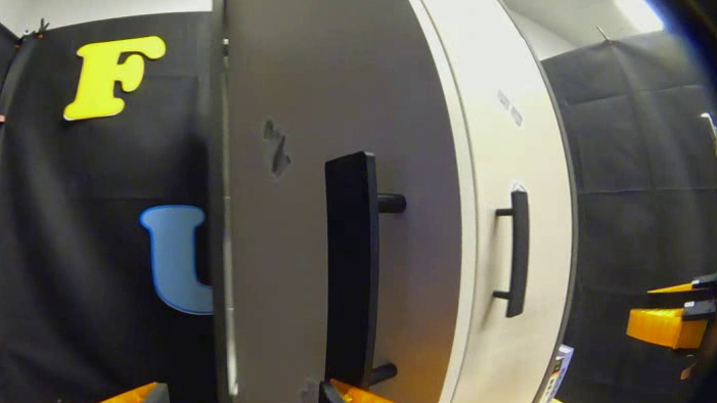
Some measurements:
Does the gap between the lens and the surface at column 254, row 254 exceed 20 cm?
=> yes
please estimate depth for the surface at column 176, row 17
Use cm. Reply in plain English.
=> The camera sees the surface at column 176, row 17 at a depth of 81 cm.
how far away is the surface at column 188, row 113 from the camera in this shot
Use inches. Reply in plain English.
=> Relative to the camera, the surface at column 188, row 113 sits at a depth of 31 in.
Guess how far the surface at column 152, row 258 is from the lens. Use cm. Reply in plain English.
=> Looking through the camera, the surface at column 152, row 258 is about 67 cm away.
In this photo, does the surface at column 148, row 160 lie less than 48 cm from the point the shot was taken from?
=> no
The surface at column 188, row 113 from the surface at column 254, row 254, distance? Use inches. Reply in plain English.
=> As the crow flies, the surface at column 188, row 113 to the surface at column 254, row 254 is 27 in.
